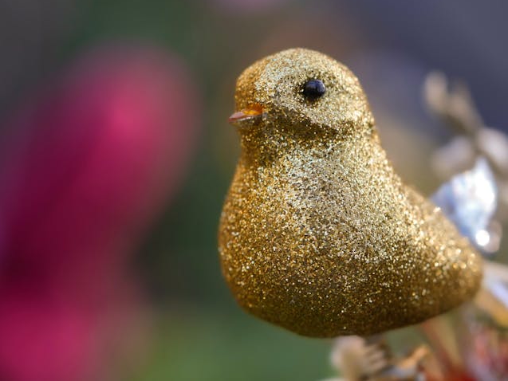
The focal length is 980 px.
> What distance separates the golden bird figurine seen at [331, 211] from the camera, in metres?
0.131 metres or so.
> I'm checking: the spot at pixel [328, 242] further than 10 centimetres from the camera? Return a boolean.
True
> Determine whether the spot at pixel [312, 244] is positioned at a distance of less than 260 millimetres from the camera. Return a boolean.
True
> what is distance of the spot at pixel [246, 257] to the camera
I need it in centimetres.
Estimated at 13.6 centimetres.
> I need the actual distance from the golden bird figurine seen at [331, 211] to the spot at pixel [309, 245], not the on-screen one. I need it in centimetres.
My estimate is 0.5 centimetres.
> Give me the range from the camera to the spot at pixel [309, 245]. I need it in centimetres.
Roughly 13.1 centimetres from the viewpoint.
